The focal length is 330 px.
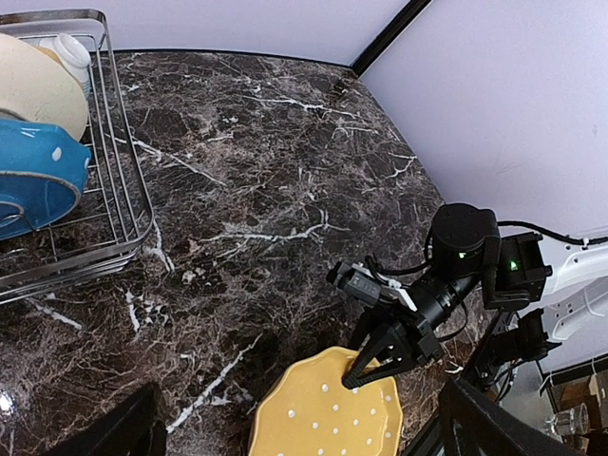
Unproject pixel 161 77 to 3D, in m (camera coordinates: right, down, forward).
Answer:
(-0.203, -0.229, 0.428)

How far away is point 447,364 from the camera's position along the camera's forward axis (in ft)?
1.531

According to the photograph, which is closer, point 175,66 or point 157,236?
point 157,236

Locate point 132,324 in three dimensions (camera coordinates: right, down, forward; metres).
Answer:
(-0.154, 0.090, 0.272)

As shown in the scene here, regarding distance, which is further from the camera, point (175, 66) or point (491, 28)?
point (491, 28)

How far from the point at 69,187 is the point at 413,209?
1.890ft

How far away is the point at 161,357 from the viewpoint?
0.272m

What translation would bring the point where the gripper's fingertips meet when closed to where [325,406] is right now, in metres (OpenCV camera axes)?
(0.028, 0.128, 0.209)

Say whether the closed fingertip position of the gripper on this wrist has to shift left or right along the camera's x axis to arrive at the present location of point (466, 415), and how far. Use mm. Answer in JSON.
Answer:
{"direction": "right", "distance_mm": 46}

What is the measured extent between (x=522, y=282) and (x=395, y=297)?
0.472 ft

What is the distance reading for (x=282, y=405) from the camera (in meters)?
0.281

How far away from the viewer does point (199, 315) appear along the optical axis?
1.024 ft

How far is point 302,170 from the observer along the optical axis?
490mm

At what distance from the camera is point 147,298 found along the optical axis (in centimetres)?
29.1

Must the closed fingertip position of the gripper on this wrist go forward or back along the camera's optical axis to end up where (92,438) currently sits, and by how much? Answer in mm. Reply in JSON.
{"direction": "back", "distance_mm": 36}

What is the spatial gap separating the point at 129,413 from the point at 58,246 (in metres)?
0.269

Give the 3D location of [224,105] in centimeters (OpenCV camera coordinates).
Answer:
(-10.9, -18.9, 46.9)

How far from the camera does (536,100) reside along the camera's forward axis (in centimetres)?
54.0

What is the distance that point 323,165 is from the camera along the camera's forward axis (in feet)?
1.719

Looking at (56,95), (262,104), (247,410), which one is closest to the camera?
(56,95)

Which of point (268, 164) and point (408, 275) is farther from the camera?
point (408, 275)

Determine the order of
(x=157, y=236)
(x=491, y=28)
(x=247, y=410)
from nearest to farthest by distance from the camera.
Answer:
(x=247, y=410) → (x=157, y=236) → (x=491, y=28)

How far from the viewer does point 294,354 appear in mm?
345

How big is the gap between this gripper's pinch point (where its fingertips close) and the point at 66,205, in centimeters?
22.4

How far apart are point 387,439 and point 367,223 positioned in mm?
322

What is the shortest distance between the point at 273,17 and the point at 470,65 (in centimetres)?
46.8

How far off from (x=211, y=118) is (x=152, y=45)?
20.0cm
